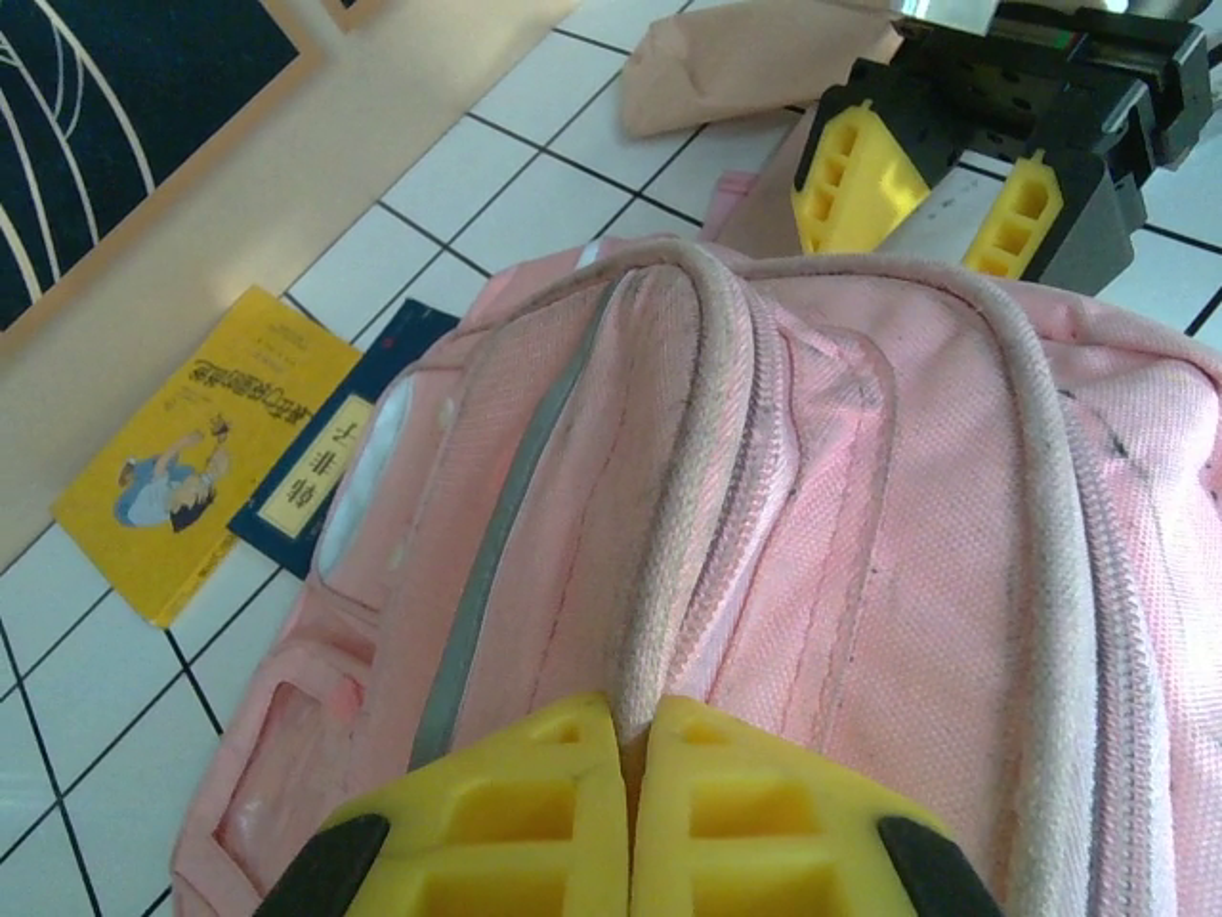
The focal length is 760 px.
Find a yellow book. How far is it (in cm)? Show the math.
Location: (149, 507)
Edges: (103, 574), (307, 319)
Size in pixels = √((307 − 103)² + (574 − 319)²) = 327 px
Actual size ≈ 20.9 cm
Distance = focal length × actual size ÷ size in pixels = 760 × 20.9 ÷ 327 = 48.6 cm
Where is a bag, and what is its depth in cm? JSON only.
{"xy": [884, 507], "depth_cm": 11.4}
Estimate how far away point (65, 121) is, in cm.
43.0
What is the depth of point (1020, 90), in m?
0.235
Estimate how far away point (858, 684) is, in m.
0.106
